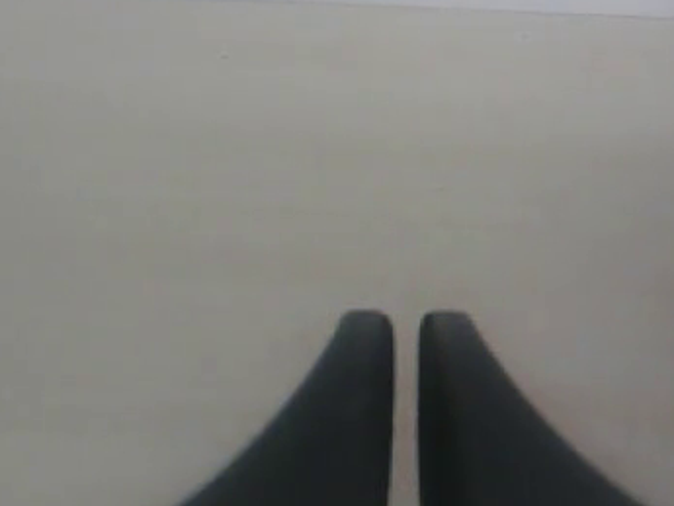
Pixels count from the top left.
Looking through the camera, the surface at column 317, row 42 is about 47.7 cm away.
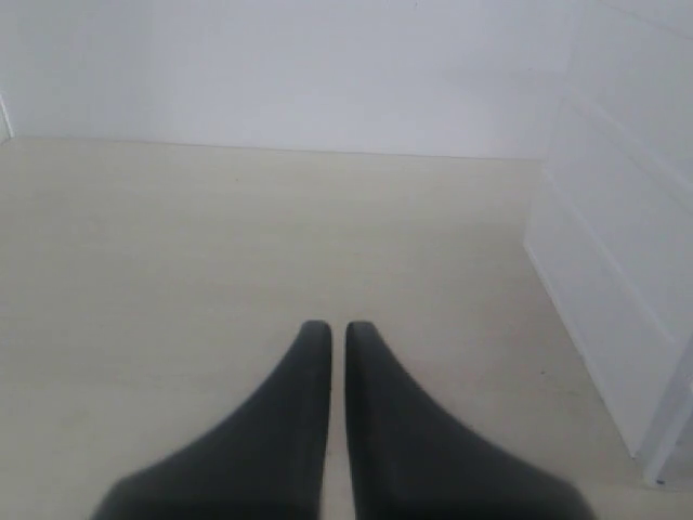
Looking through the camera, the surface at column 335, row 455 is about 10.1 cm away.
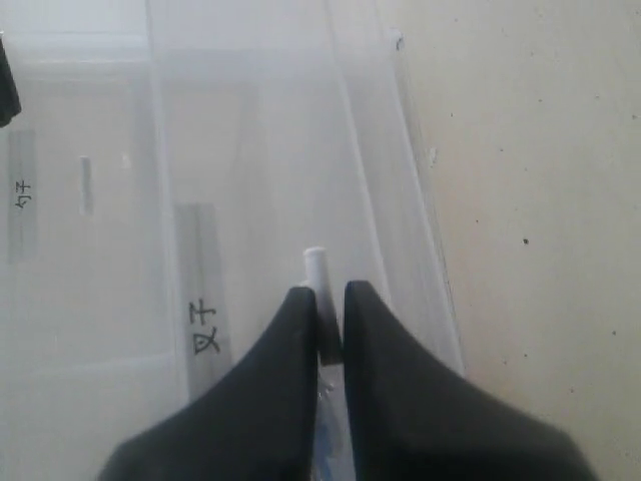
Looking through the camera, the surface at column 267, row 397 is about 7.0 cm away.
